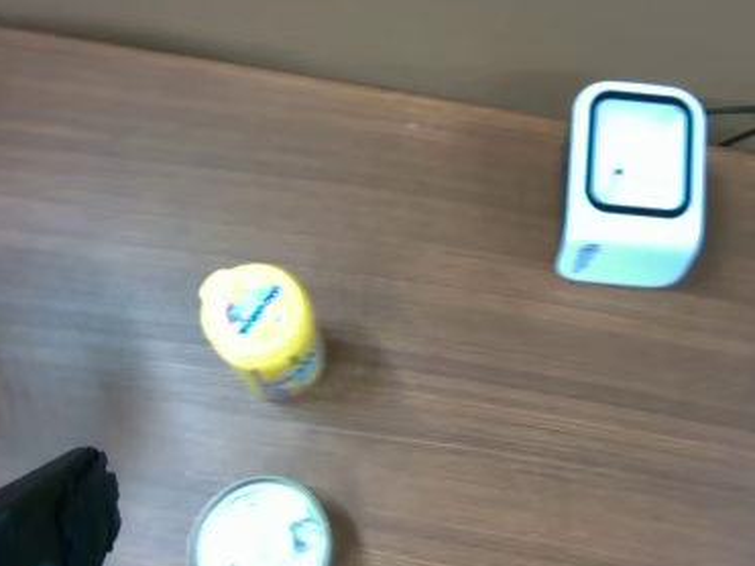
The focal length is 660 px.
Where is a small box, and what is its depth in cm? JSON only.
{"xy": [637, 139], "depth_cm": 44.0}
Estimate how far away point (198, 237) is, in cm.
48.3
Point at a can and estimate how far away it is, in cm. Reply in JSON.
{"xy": [263, 532], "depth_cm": 36.3}
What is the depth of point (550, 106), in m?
0.554
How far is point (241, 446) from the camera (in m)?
0.416
